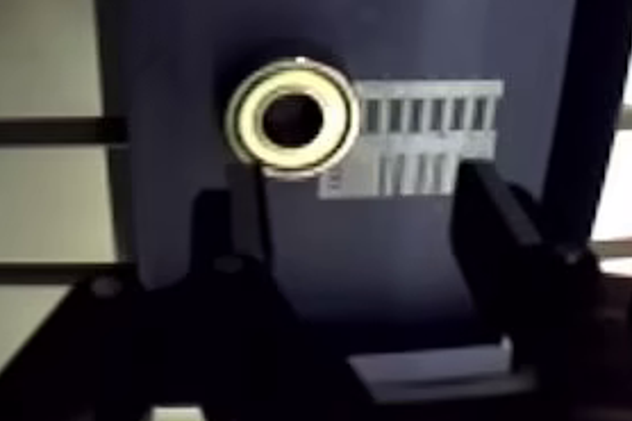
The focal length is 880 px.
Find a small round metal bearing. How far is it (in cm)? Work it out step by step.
Position in the image: (292, 110)
Edges: (226, 118), (358, 118)
Apparent span = 358 - 226 = 132 px
Real span ~ 3.4 cm
Depth = focal length * real span / apparent span = 880 * 3.4 / 132 = 22.7 cm
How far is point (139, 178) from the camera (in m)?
0.24
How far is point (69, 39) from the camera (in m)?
0.23
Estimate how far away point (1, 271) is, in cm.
26.7
